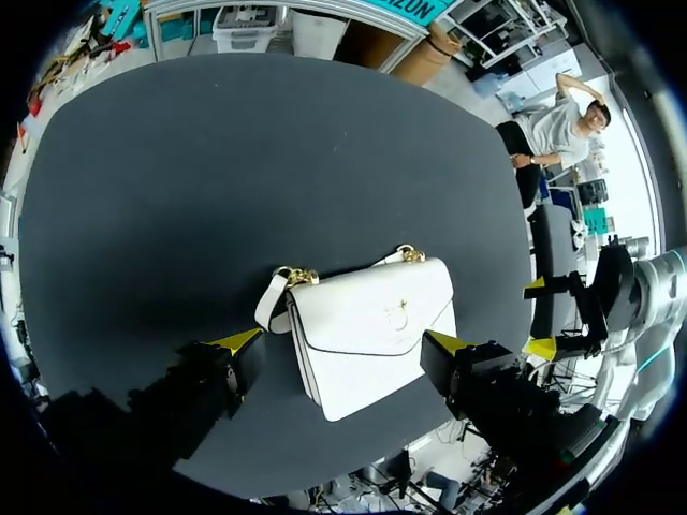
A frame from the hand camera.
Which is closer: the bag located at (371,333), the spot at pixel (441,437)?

the bag located at (371,333)

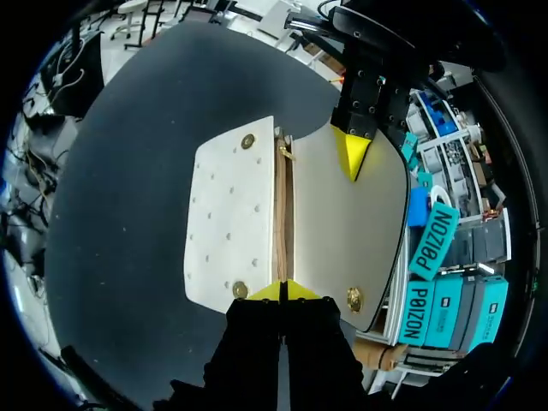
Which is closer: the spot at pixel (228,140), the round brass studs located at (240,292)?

the round brass studs located at (240,292)

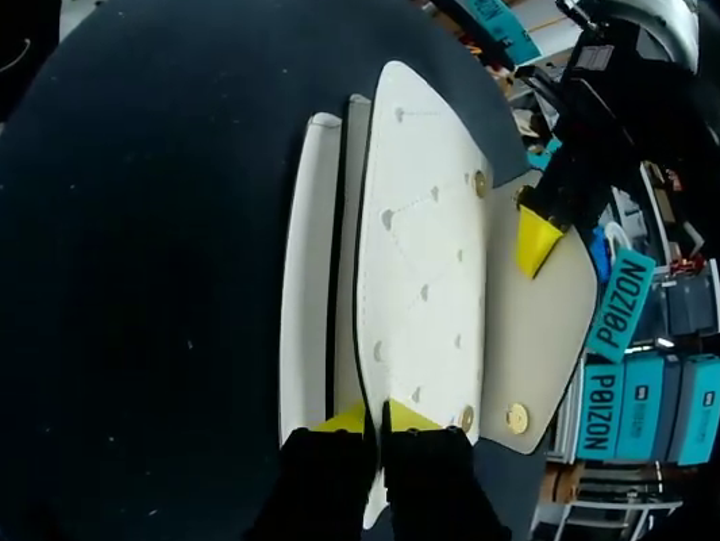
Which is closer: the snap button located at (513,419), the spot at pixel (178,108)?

the spot at pixel (178,108)

